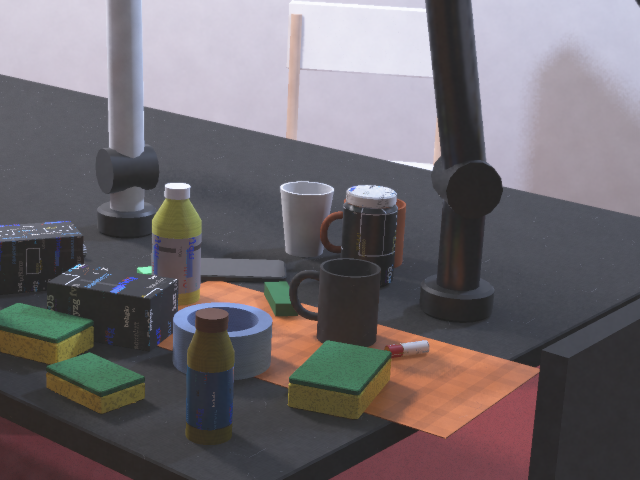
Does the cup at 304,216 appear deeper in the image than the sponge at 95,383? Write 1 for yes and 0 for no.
1
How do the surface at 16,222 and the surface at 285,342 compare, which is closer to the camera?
the surface at 285,342
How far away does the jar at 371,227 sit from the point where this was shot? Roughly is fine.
1.6 m
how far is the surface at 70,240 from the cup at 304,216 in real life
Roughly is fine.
0.3 m
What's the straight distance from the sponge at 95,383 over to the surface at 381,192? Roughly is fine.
0.5 m
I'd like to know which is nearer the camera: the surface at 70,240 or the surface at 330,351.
the surface at 330,351
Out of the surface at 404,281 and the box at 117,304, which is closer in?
the box at 117,304
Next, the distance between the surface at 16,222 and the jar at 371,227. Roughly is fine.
0.6 m
